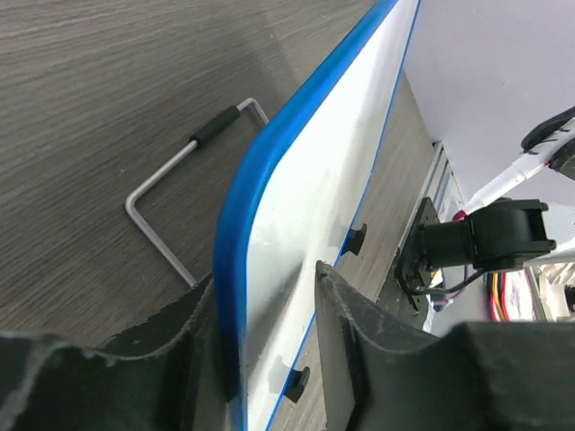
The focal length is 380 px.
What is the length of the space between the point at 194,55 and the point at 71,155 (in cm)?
12.4

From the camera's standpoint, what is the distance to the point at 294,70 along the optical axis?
0.375 meters

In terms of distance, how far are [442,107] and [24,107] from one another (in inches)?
27.05

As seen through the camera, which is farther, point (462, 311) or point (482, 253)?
point (462, 311)

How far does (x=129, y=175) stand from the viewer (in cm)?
20.9

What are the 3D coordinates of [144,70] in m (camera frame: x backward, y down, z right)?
(-0.231, -0.089, -0.087)

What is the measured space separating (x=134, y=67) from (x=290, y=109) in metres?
0.175

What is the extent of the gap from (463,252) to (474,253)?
0.59 inches

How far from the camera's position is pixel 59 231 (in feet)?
0.572

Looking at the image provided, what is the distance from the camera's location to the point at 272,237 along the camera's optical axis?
9.9 centimetres

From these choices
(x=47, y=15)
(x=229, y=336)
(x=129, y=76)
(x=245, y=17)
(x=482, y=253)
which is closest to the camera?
(x=229, y=336)

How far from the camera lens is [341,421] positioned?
8.7 centimetres

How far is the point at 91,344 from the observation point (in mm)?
175

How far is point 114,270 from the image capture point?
0.191 metres

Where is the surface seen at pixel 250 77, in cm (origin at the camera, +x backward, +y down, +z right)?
(-31.5, -11.4, -3.0)

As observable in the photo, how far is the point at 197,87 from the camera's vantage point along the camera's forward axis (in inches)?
10.39

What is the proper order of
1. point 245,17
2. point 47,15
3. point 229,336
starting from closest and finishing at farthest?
1. point 229,336
2. point 47,15
3. point 245,17

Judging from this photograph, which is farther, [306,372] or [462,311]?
[462,311]

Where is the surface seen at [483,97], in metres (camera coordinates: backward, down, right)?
(-0.670, -0.208, 0.345)

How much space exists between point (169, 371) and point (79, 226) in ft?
0.500

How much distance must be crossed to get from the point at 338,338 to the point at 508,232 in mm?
433

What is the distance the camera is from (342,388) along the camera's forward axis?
0.086 meters

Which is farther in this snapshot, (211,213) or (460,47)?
(460,47)
